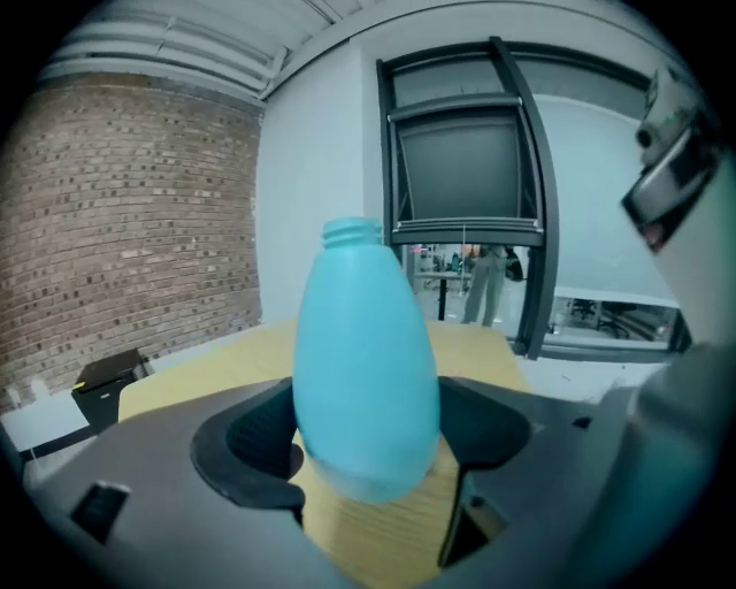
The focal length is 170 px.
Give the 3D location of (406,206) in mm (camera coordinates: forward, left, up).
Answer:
(1186, -295, 652)

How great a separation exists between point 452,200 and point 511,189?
1.339ft

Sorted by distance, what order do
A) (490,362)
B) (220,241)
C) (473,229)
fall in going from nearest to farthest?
(490,362), (473,229), (220,241)

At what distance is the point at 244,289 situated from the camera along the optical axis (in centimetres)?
138.0

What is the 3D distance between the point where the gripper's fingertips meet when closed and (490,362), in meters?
0.276

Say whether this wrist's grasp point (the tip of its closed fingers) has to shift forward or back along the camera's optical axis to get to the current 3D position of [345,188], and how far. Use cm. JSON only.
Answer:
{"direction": "forward", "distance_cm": 74.0}

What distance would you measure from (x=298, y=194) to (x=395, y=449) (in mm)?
1319

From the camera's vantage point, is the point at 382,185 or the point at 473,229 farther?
the point at 382,185

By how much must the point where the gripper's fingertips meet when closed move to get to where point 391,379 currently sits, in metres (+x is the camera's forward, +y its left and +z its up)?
(-0.052, -0.001, 0.023)

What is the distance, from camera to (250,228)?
4.446 ft

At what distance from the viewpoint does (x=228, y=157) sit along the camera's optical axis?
1.023 m

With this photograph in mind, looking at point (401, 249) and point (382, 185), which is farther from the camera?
point (401, 249)

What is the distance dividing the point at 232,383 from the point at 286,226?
3.847ft

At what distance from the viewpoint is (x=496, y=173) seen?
2.723ft

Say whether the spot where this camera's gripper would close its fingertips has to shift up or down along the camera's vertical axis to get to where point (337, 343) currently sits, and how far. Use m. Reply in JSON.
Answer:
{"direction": "up", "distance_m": 0.036}

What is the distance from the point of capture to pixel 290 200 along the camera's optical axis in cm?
108.8

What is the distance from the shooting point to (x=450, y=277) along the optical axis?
1690 millimetres

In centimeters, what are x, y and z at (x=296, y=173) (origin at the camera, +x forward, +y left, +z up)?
(102.1, 49.1, 85.0)

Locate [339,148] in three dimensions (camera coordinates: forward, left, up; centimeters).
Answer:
(82.0, 15.3, 83.8)

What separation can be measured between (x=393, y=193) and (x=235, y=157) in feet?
4.791

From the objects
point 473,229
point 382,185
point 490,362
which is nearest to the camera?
point 490,362

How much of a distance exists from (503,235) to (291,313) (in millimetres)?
1475

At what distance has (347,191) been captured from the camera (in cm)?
84.6

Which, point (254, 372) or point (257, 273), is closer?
point (254, 372)

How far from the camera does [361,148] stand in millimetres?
756

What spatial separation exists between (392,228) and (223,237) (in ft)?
4.438

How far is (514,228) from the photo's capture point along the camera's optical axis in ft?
2.347
